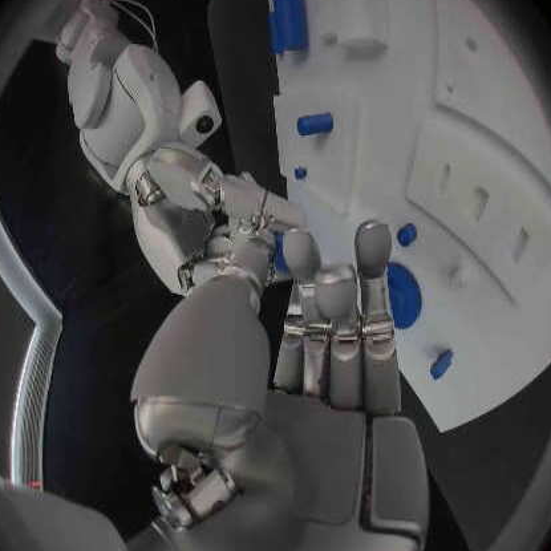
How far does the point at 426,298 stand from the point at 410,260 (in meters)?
0.033

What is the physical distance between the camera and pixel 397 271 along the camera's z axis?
0.154 m

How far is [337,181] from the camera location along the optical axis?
188mm

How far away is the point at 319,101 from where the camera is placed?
159mm

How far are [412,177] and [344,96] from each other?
0.085 meters

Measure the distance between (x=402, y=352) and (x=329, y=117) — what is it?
222 mm

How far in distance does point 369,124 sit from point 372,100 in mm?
18

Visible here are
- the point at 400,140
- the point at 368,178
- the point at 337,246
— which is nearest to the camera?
the point at 400,140

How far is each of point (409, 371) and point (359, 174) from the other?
0.621 ft

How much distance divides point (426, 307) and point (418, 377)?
0.246 feet

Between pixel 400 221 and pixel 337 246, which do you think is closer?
pixel 400 221

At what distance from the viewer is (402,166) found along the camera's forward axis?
120 millimetres

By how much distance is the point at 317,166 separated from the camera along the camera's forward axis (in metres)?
0.207

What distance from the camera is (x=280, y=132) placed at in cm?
24.6

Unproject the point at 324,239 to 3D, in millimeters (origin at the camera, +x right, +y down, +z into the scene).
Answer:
(76, -45, 272)

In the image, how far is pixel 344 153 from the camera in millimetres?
162

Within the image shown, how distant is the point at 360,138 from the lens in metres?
0.148

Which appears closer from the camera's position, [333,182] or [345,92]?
[345,92]

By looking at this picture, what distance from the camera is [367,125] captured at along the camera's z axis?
135 millimetres

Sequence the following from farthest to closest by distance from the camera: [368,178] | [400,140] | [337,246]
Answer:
[337,246], [368,178], [400,140]

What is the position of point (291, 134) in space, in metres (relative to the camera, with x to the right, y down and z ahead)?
(0.023, -0.157, 0.226)

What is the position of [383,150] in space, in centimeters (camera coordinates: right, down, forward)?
(9.6, -9.0, 13.2)

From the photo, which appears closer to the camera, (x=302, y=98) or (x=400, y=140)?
(x=400, y=140)
